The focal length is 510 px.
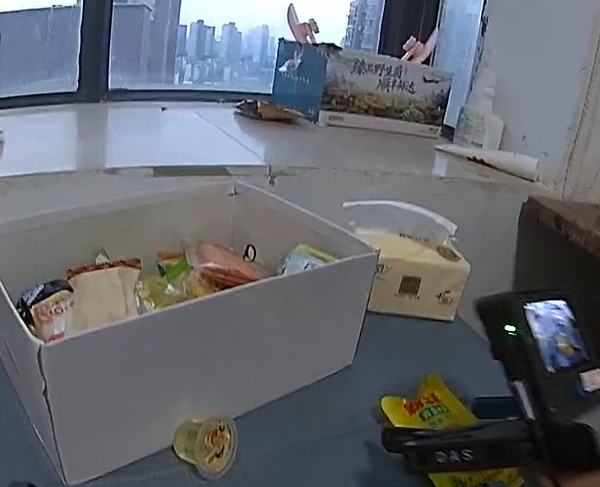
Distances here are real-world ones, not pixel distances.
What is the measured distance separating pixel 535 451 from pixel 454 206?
0.543 metres

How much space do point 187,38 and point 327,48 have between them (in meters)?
0.341

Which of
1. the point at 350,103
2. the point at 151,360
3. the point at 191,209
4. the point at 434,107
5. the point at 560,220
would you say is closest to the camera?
the point at 151,360

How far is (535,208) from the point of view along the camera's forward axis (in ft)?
2.595

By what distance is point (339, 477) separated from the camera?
338 mm

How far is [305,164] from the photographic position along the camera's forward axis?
639 millimetres

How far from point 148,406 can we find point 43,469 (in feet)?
0.304

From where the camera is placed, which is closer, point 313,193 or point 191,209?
point 191,209

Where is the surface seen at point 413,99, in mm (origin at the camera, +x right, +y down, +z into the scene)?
(236, -304, 1007)

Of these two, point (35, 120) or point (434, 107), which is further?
point (434, 107)

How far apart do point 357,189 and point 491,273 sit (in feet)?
1.136

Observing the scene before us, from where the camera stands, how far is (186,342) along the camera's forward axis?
1.018 ft

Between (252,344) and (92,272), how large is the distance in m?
0.131

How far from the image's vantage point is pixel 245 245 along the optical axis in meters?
0.567

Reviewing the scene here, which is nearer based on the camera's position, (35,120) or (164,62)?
(35,120)

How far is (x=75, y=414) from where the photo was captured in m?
0.269

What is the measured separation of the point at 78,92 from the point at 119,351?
874 millimetres

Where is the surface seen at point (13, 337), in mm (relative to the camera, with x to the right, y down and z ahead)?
(-189, 56, 292)

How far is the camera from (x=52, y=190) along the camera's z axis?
0.503 metres

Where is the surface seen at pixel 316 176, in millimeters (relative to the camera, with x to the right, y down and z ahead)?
(22, -84, 636)

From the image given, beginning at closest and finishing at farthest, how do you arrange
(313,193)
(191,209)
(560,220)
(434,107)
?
(191,209) < (313,193) < (560,220) < (434,107)

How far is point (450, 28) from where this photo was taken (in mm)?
1125

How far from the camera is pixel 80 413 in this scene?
0.889ft
